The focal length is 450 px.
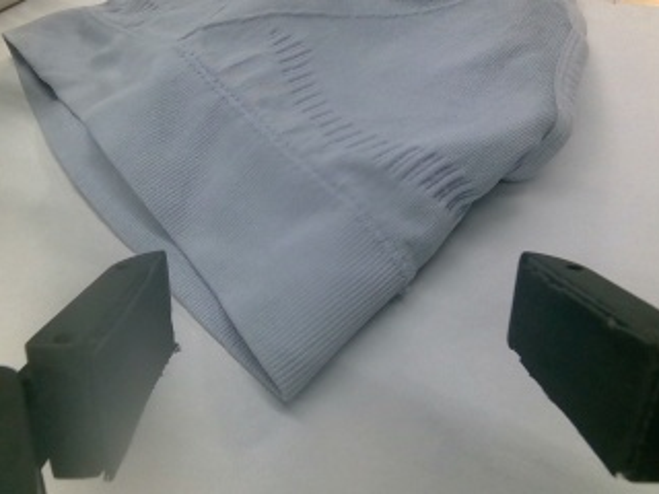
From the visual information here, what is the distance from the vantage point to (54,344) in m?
0.061

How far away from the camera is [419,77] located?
191 millimetres

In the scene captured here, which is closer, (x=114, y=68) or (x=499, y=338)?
(x=499, y=338)

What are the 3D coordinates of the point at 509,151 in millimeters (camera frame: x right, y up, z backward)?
(64, 34, -163)

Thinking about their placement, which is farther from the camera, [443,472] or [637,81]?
[637,81]

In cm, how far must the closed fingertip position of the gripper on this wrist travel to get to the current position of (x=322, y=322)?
3.6

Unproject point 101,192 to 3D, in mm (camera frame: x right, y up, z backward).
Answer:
(-104, 25, -197)

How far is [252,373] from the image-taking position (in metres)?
0.141

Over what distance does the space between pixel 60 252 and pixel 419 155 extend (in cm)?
14.7

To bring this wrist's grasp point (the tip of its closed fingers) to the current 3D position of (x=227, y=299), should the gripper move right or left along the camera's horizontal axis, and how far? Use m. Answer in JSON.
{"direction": "left", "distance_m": 0.037}

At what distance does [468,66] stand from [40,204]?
196mm

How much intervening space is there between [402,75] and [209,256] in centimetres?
11.2

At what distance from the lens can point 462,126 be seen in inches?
6.63

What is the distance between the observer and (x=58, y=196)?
7.75 inches

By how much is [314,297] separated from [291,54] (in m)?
0.117

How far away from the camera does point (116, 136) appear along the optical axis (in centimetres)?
19.4

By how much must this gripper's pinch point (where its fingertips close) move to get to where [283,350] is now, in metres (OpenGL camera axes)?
(-0.016, -0.026, -0.028)

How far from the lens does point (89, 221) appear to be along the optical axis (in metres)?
0.187

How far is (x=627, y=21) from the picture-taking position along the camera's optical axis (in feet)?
0.884

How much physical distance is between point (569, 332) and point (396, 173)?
0.089 metres

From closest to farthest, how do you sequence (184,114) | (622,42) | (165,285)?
1. (165,285)
2. (184,114)
3. (622,42)

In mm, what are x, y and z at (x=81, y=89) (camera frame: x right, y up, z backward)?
(-136, 86, -235)

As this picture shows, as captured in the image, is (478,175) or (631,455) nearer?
(631,455)

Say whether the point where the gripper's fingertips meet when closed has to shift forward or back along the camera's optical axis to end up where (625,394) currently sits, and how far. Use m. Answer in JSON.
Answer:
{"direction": "back", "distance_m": 0.041}

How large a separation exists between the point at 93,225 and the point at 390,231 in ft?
0.411

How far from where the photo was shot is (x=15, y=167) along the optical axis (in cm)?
21.1

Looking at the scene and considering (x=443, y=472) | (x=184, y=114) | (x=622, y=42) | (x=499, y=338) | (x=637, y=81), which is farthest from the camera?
(x=622, y=42)
